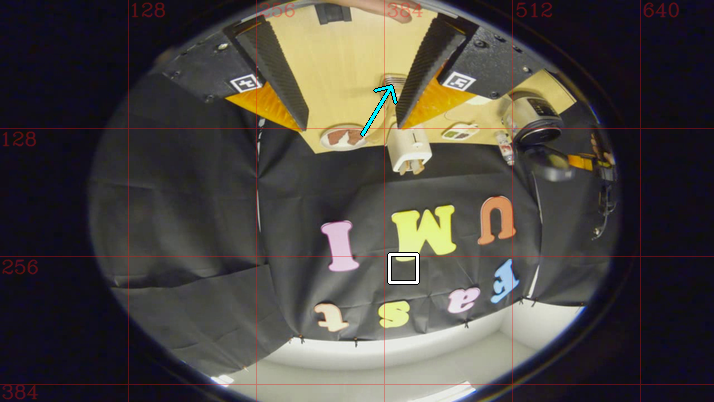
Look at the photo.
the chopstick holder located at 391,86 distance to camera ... 351 mm.
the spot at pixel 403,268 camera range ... 908 mm.
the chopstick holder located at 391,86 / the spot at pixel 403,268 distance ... 951 mm.
